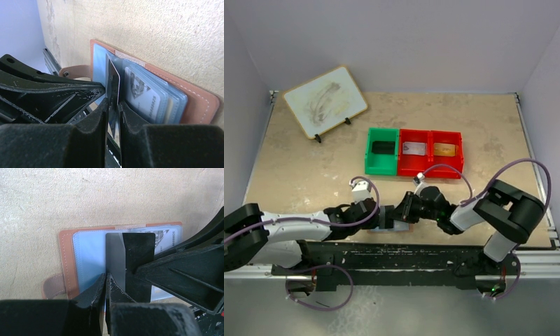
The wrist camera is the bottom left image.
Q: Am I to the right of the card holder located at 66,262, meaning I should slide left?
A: yep
